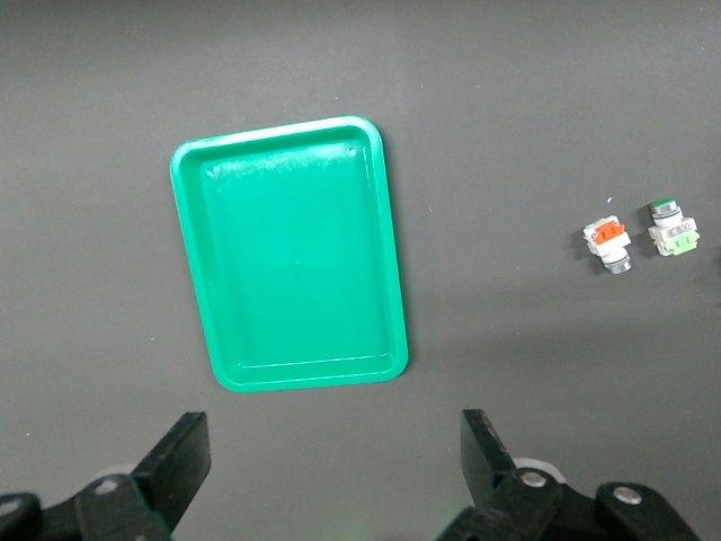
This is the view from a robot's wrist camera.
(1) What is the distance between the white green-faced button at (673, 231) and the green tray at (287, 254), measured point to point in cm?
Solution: Around 45.9 cm, point to point.
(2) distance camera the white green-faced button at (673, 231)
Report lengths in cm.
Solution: Depth: 49.3 cm.
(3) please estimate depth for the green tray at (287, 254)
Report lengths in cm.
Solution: That's 57.2 cm.
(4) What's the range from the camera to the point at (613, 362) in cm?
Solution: Close to 55.9 cm.
